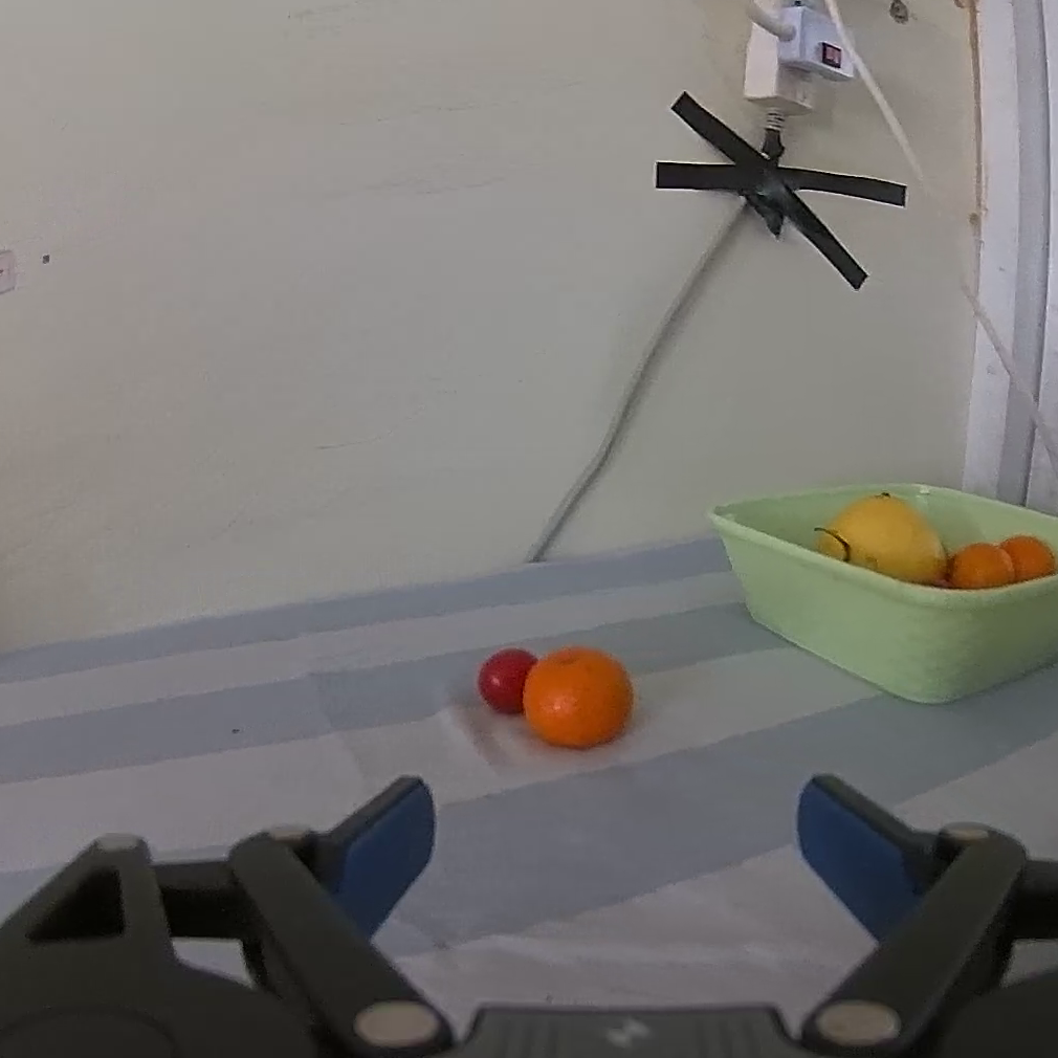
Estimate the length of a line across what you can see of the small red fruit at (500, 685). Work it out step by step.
Physical size ≈ 2.5 cm
Edge pixels: (493, 712), (512, 647)
Size in pixels = sqrt((512 - 493)^2 + (712 - 647)^2) = 68 px
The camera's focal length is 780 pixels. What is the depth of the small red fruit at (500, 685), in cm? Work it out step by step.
Depth = focal length * physical size / size in pixels = 780 * 2.5 / 68 = 28.7 cm
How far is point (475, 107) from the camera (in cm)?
38.4
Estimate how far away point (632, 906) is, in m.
0.196
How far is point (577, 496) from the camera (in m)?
0.506
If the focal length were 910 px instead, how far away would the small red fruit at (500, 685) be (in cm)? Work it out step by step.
Depth = focal length * physical size / size in pixels = 910 * 2.5 / 68 = 33.5 cm
